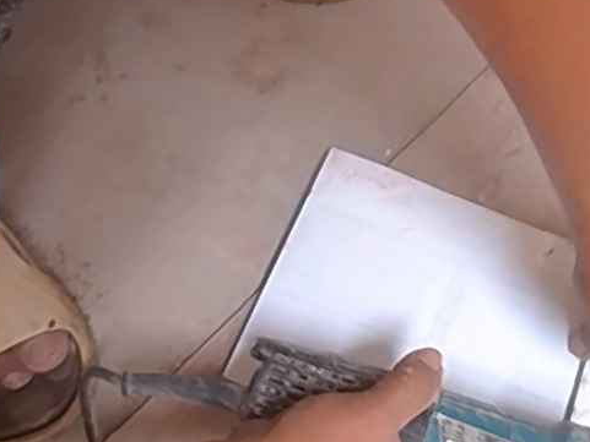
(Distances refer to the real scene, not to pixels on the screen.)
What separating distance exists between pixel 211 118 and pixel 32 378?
20.6cm

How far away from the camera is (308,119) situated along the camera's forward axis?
543 mm

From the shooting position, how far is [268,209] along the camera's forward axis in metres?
0.535

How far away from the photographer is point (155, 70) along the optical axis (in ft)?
1.861

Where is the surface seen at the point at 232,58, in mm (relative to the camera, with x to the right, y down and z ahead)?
(-42, -117, 566)

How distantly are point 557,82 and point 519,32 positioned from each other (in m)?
0.026

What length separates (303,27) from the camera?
56.7cm

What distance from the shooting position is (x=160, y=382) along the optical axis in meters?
0.427

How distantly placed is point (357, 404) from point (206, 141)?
0.257 meters

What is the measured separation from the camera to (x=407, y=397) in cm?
36.6

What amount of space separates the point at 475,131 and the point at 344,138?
0.092 metres

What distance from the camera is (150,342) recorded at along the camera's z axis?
1.706 feet

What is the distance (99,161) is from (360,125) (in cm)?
18.4

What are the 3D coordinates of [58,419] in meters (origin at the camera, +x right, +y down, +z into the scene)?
(-0.137, 0.118, 0.478)

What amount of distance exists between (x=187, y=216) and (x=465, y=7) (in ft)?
1.021

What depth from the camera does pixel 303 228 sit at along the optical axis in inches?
19.86

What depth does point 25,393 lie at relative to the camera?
0.496 meters

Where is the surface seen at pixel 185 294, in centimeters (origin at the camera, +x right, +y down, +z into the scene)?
(-7.1, 5.0, 52.8)
